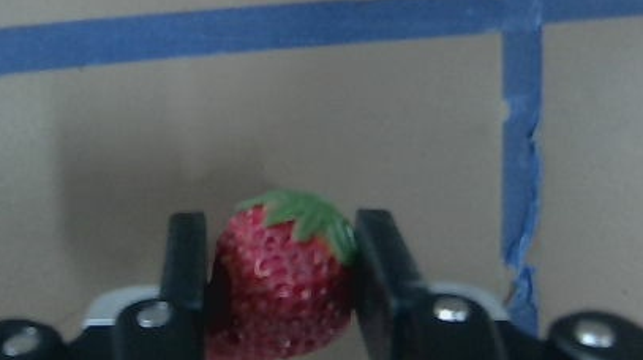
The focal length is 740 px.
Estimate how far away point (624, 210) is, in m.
0.181
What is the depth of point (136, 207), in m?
0.164
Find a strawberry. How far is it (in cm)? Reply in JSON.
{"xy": [282, 283], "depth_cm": 14.0}
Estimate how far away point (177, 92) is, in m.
0.161
